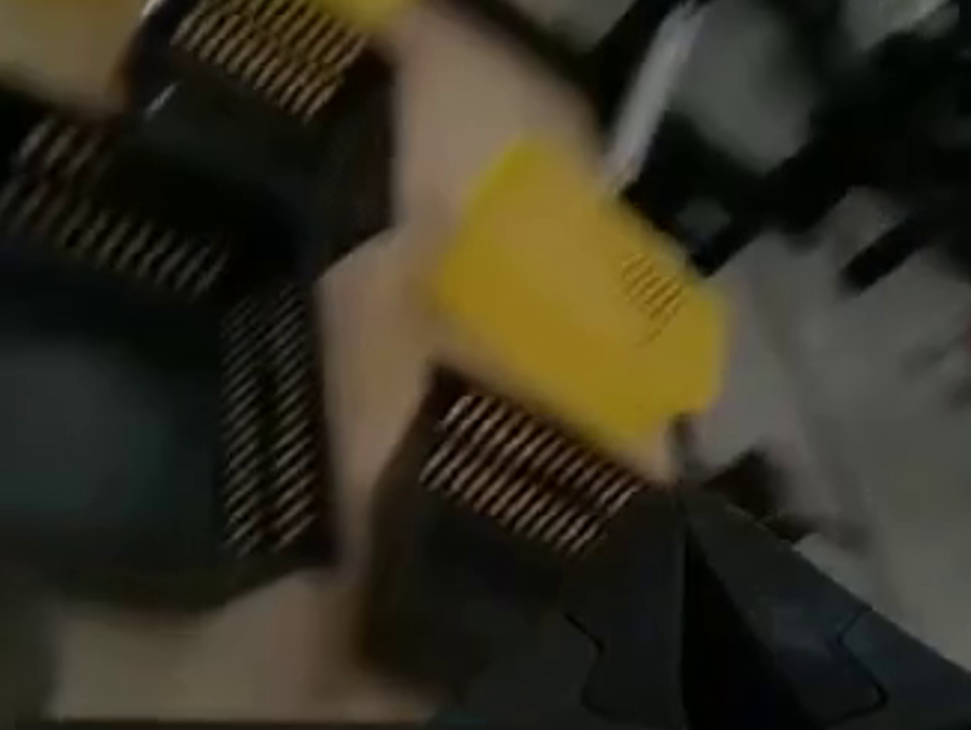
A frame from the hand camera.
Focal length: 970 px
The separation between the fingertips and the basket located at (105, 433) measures 264 mm.
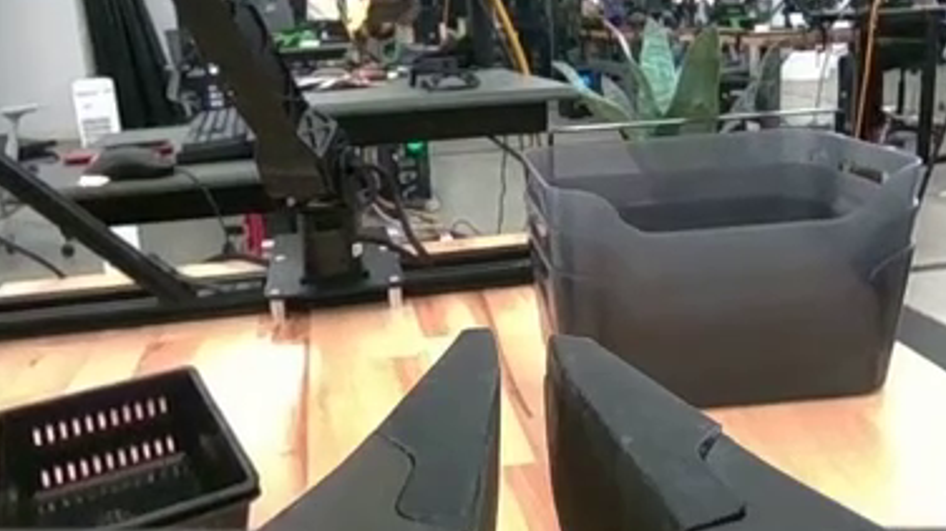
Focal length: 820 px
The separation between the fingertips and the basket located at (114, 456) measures 438 mm.
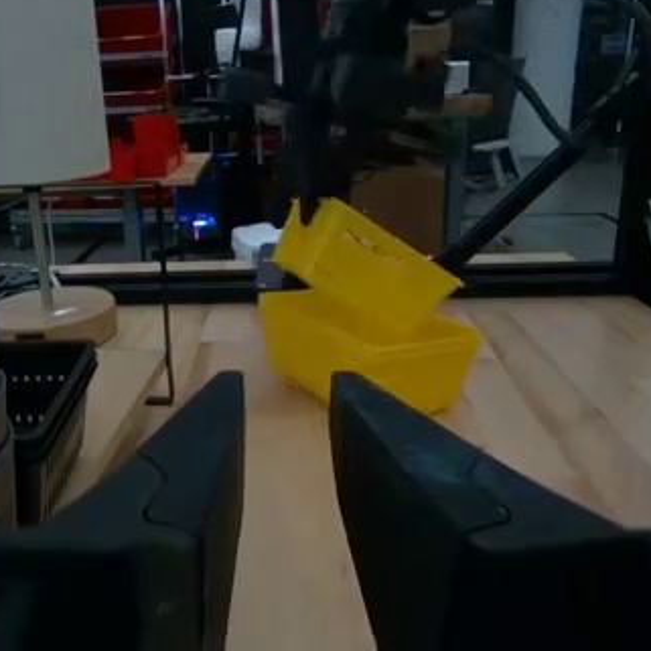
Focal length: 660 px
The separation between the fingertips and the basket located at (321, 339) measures 413 mm.
